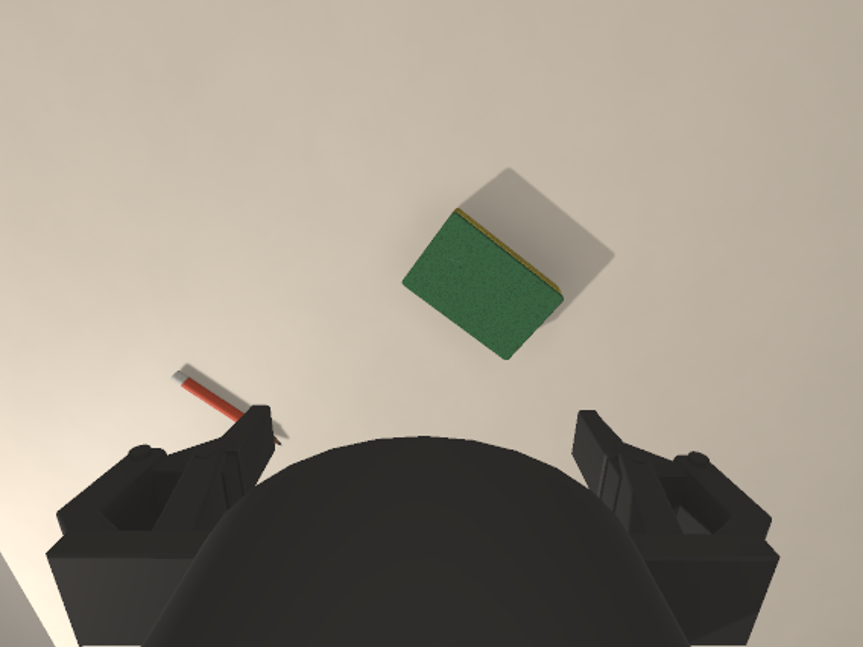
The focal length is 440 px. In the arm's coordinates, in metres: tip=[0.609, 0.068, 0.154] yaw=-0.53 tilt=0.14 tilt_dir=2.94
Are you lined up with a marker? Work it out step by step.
Marker: pixel (210, 397)
Spot straight below the gripper: (469, 256)
Error right in the image ≈ -0.257 m
Error up in the image ≈ -0.167 m
Image right, in the arm's axes = (cos(yaw), sin(yaw)) = (cos(-0.53), sin(-0.53)) = (0.863, -0.506)
Image up, in the arm's axes = (-sin(yaw), cos(yaw)) = (0.506, 0.863)
Move = error right · image right + error up · image up = -0.257 · (0.863, -0.506) + (-0.167) · (0.506, 0.863) = (-0.306, -0.014) m
Goal = tip + move = (0.609, 0.068) + (-0.306, -0.014) = (0.303, 0.054) m
Distance to move = √((-0.306)² + (-0.014)²) = 0.306 m
Lined up (within 0.02 m)? 0.306 ≥ 0.02, so no
